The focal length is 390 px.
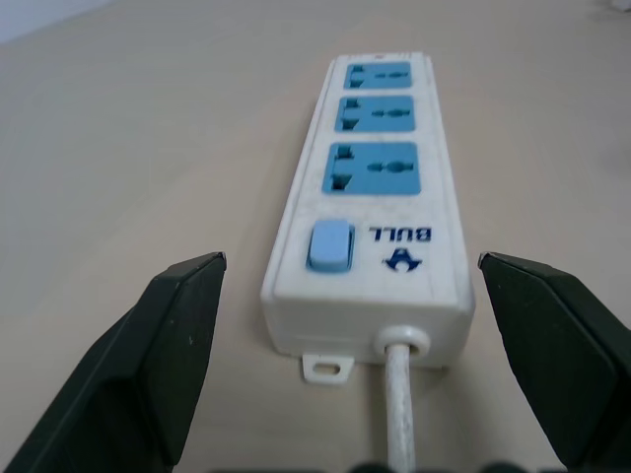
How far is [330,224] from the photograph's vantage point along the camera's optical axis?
114 millimetres

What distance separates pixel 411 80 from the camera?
18.3 cm

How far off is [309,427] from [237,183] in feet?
0.387

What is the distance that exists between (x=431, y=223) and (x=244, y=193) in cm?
9.7

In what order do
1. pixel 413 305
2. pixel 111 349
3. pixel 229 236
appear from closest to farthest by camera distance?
1. pixel 111 349
2. pixel 413 305
3. pixel 229 236

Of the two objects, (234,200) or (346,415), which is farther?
(234,200)

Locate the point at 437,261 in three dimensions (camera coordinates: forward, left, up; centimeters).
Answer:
(10.6, -3.3, -0.6)

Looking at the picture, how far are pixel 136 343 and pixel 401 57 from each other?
192 mm

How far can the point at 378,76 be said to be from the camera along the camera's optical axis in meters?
0.189

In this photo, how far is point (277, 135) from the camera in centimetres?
21.6

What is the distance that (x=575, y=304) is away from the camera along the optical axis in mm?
68

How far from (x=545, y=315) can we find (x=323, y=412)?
67 mm

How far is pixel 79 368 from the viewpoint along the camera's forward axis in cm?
6.0

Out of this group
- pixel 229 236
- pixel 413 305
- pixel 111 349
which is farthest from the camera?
pixel 229 236

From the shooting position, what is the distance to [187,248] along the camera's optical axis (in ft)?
0.528

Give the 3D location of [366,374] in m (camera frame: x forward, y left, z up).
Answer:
(0.119, -0.015, -0.042)

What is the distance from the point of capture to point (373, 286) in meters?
0.102

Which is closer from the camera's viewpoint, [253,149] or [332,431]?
[332,431]

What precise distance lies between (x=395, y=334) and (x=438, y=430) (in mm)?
30

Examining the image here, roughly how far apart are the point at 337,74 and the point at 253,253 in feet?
0.333

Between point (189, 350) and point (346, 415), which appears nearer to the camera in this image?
point (189, 350)

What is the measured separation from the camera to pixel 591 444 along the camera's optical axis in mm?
63

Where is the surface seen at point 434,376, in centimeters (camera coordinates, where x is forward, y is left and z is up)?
(11.8, -3.6, -4.2)
